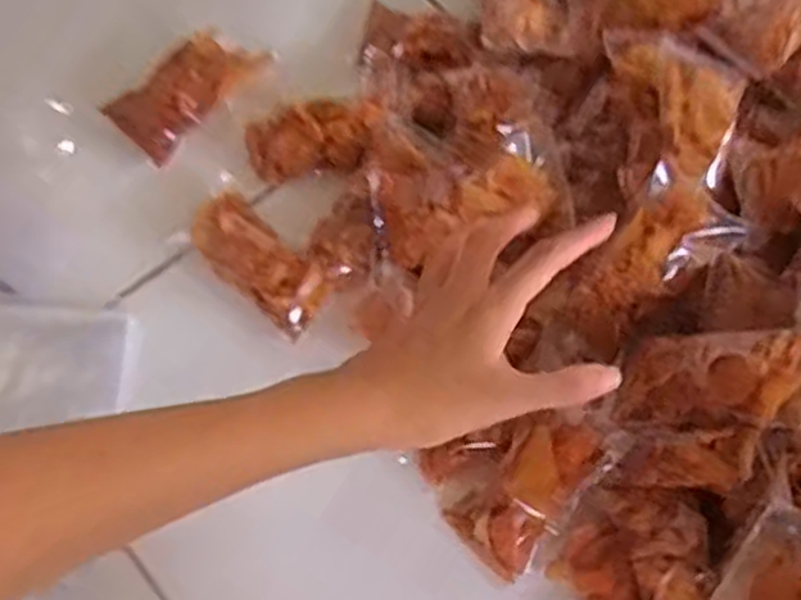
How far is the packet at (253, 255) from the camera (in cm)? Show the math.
Edge pixels: (200, 206), (317, 312)
Physical size: about 10.0 cm
Apparent size = sqrt((317 - 200)^2 + (312 - 206)^2) = 158 px
Focal length: about 890 px
Distance from the camera = focal length * physical size / apparent size = 890 * 10.0 / 158 = 56.3 cm
